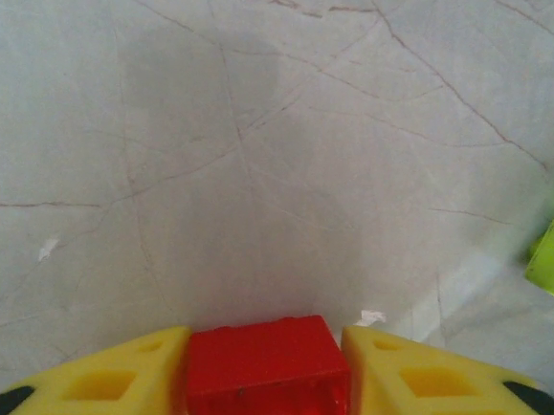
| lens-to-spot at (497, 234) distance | 9.9 cm. |
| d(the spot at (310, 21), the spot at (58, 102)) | 5.2 cm. |
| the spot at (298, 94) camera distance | 7.9 cm. |
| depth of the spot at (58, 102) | 7.1 cm. |
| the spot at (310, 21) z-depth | 7.5 cm. |
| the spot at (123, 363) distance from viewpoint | 7.0 cm. |
